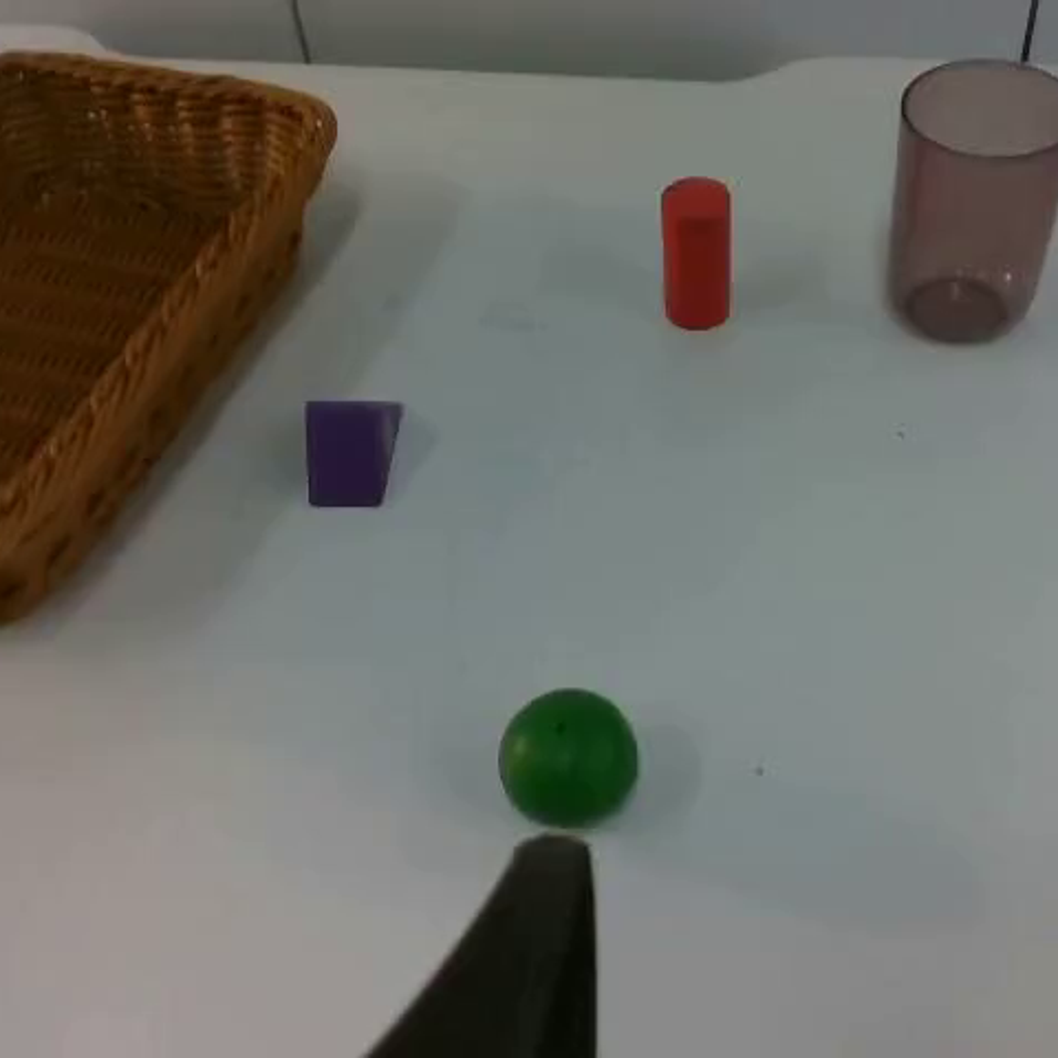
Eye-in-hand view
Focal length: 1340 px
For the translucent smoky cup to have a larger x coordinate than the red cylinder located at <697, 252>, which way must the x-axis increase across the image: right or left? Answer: right
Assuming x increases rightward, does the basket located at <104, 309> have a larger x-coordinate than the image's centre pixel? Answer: no
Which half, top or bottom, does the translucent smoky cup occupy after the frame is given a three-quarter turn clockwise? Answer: top
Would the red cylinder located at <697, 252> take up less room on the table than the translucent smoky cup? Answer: yes
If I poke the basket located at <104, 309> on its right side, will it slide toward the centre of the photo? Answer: no
